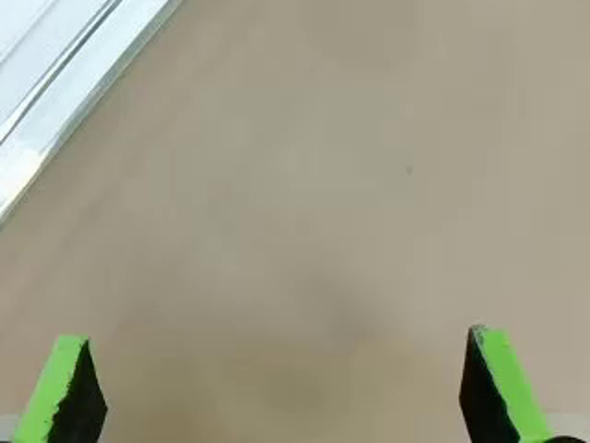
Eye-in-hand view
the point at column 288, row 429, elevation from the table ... 0.000 m
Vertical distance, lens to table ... 0.251 m
